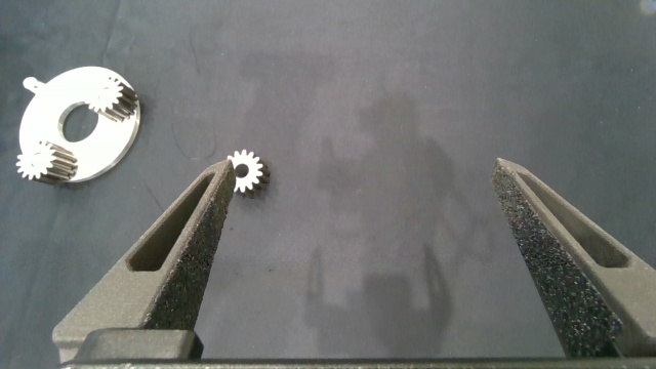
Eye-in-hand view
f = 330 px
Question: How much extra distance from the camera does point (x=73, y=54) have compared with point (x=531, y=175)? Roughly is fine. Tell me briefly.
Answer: Approximately 0.29 m.

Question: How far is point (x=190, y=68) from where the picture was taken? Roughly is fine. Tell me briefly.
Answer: 0.38 m or so.

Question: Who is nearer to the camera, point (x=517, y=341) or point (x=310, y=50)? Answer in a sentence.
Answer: That would be point (x=517, y=341).

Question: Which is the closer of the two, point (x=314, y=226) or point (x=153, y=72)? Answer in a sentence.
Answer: Point (x=314, y=226) is nearer.

